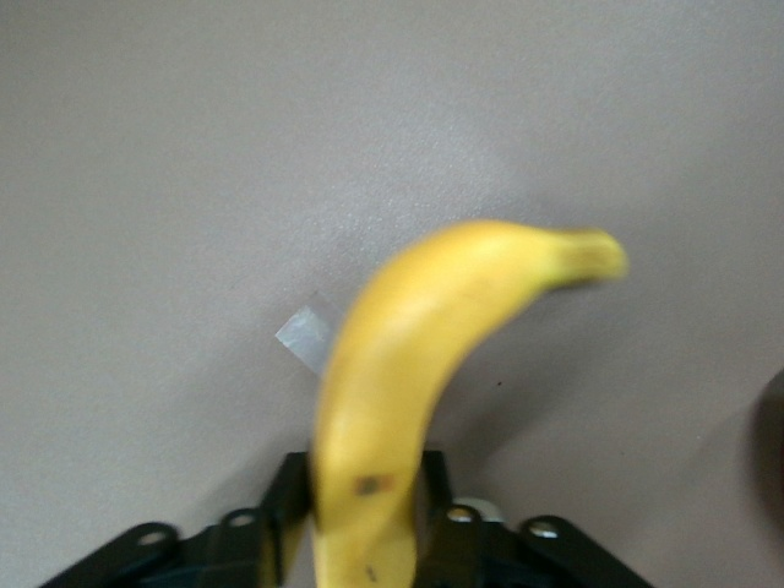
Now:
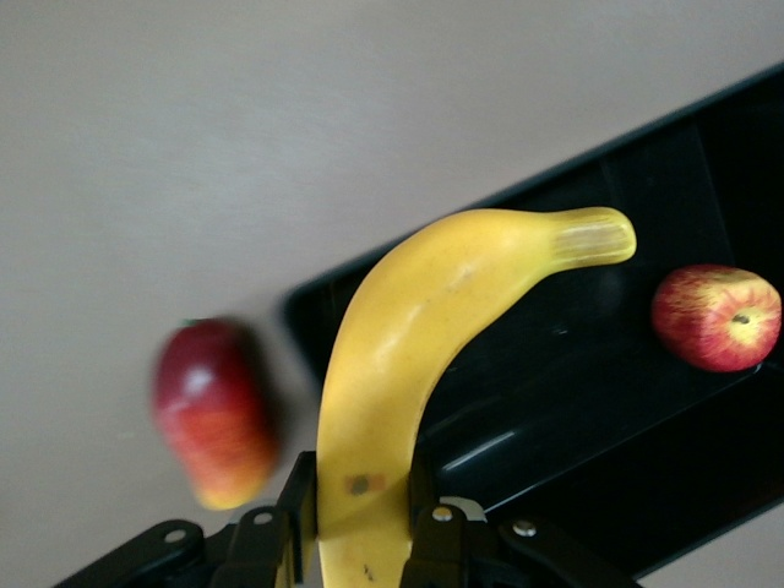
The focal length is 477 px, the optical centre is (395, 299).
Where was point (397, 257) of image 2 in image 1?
moved
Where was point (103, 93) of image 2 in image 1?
[574, 39]
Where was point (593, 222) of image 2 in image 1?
moved
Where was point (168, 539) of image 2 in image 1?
on the gripper
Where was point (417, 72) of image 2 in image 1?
out of view
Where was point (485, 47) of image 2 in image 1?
out of view
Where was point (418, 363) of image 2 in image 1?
moved
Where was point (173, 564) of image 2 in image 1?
on the gripper
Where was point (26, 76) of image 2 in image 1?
[465, 44]
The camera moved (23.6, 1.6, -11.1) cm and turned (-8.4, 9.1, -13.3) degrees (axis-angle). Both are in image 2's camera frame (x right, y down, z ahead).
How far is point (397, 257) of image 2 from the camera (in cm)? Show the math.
Match in image 1: it moved, so can't triangulate
Depth: about 14.5 cm
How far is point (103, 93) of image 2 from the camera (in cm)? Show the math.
Match in image 1: (574, 39)
Lens distortion: small
Corrected for the turn = (574, 39) rotated by (8.4, -9.1, 13.3) degrees = (568, 2)
Shift in x = 568 - 103 = 465 px
Pixels from centre = 568 - 395 = 173 px
Depth = (focal length * move right - pixels from centre * move ahead) / shift = (477 * 23.6 - 173 * (-11.1)) / 465 = (11257.2 - (-1920.3)) / 465 = 13177.5 / 465 = 28.3 cm
